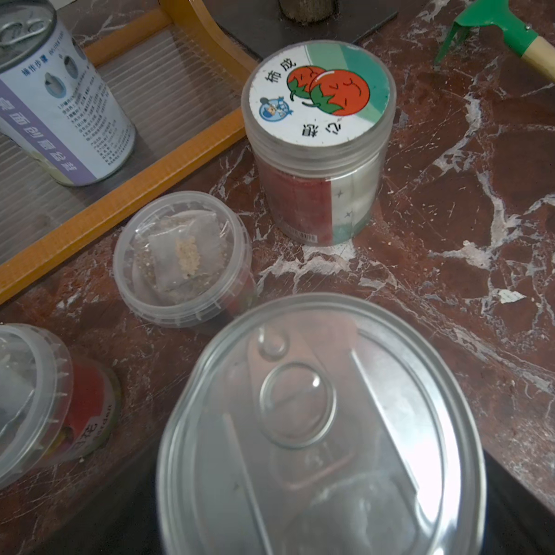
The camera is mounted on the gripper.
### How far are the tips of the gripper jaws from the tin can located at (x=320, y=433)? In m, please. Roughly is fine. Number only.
0.02

